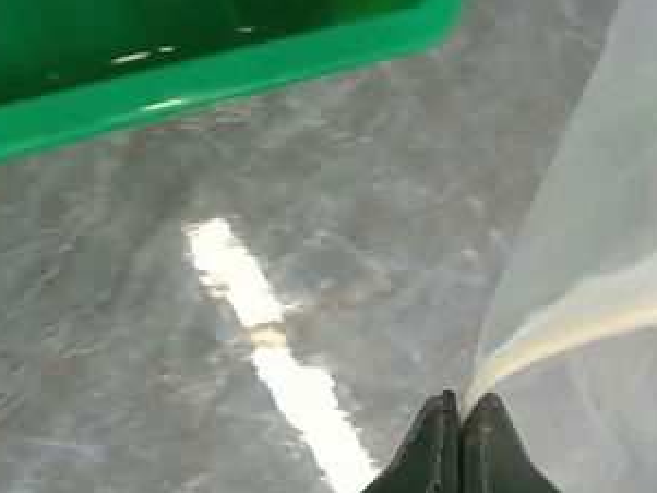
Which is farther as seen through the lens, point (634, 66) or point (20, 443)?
point (634, 66)

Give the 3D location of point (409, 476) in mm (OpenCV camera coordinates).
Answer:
(10, 28, 103)

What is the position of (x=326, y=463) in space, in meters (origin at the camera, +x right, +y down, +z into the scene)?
(0.000, 0.076, 0.301)

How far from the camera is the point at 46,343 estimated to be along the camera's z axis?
0.269 metres

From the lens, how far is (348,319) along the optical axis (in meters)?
0.302

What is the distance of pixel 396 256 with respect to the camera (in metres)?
0.307

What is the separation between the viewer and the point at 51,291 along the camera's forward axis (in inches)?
10.60

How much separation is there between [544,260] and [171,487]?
0.527 feet

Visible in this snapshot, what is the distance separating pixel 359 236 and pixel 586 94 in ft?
0.366

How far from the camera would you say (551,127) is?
12.88 inches

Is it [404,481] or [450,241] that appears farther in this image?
[450,241]

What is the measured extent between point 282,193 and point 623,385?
0.545 feet

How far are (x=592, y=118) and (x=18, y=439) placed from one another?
0.234 m

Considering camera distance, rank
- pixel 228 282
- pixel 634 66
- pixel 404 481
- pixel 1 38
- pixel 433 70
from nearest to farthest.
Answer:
pixel 404 481 < pixel 1 38 < pixel 228 282 < pixel 433 70 < pixel 634 66

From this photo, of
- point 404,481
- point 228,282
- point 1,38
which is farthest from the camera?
point 228,282

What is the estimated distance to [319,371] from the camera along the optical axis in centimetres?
29.9

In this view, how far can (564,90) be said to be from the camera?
32.8 cm

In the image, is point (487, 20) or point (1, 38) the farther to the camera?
point (487, 20)

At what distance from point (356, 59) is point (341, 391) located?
0.121 m

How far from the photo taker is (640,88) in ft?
1.125

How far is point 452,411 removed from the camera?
0.132 meters

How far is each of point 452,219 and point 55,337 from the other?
5.47 inches

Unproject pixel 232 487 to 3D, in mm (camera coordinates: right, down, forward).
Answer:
(-31, 81, 289)
